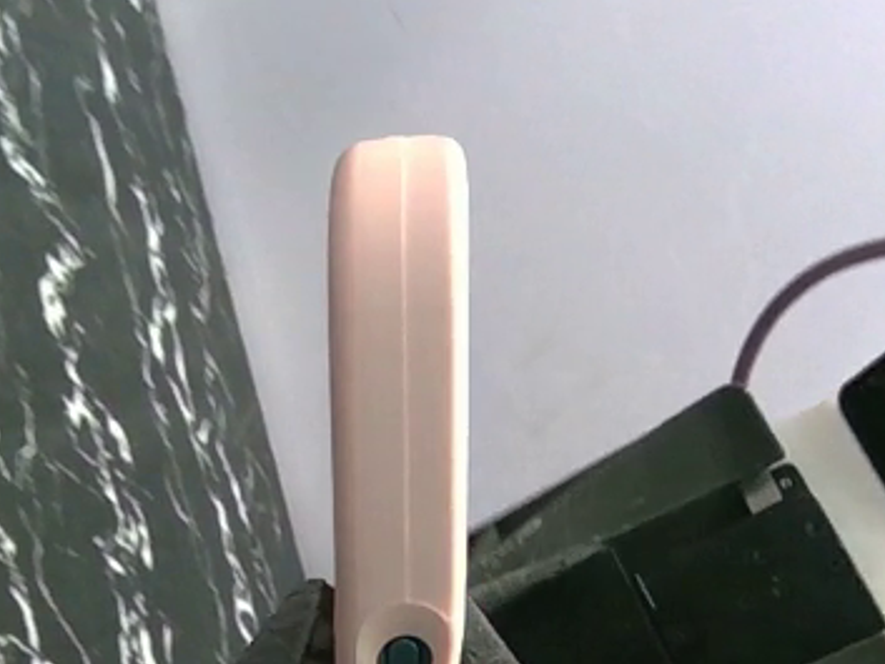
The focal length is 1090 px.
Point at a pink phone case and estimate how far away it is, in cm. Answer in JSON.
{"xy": [399, 424], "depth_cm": 10.2}
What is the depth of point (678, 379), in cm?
73.8
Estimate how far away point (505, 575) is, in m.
0.25
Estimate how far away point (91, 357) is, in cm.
54.0
